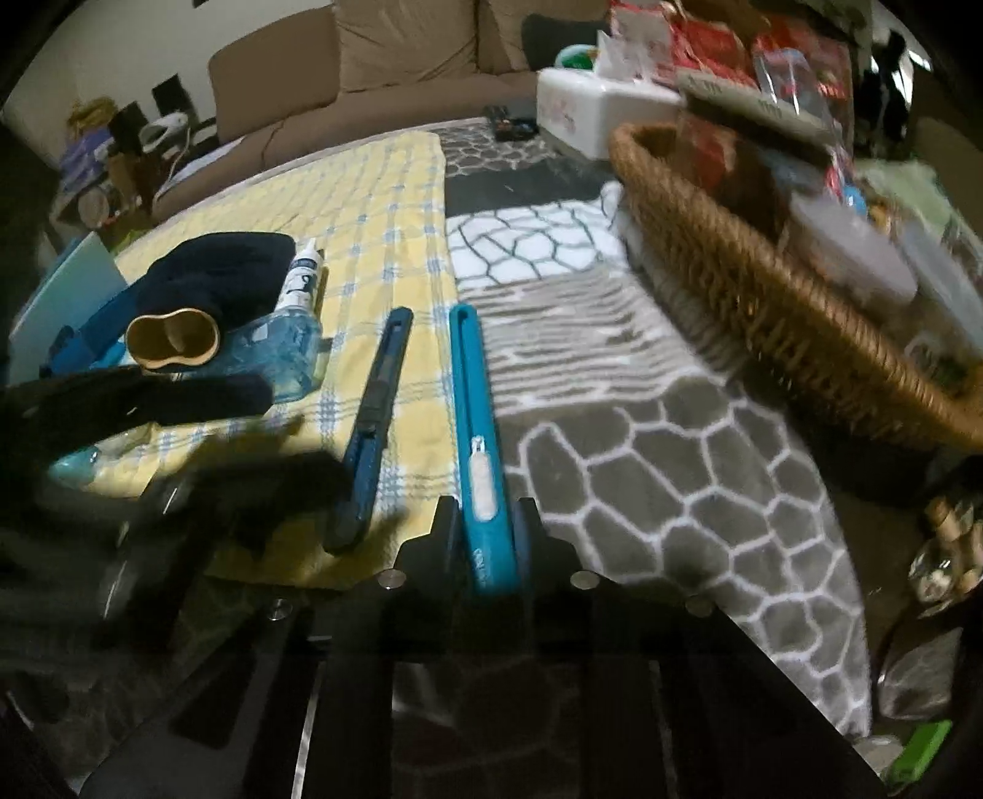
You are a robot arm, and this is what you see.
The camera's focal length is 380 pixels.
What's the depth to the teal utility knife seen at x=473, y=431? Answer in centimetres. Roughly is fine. About 14 centimetres.
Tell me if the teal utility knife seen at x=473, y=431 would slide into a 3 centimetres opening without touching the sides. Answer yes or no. Yes.
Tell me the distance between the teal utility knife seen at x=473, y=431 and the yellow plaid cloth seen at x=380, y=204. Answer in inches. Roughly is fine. About 10 inches.
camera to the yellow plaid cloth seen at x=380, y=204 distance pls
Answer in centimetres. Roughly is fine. About 28 centimetres.
